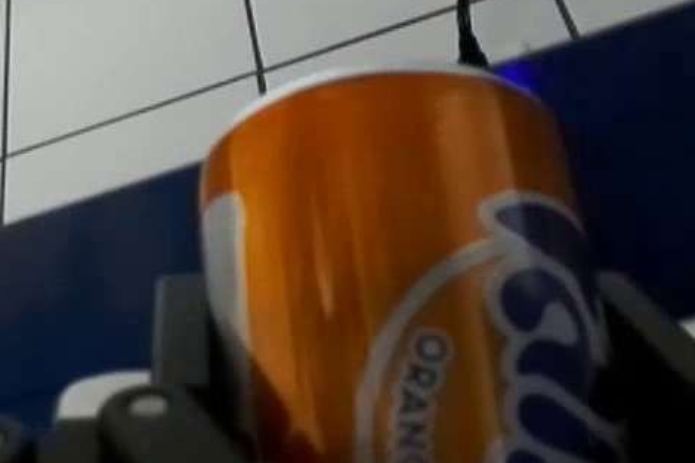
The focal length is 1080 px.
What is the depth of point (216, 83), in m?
0.774
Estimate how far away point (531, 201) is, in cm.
14.5
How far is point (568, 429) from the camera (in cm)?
13.1
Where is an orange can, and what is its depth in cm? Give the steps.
Pixel: (380, 215)
Edge pixels: (229, 357), (594, 300)
Size in pixels = √((594 - 229)² + (357 - 300)²) = 369 px
True size ≈ 4.9 cm
Depth = focal length · true size / size in pixels = 1080 · 4.9 / 369 = 14.3 cm
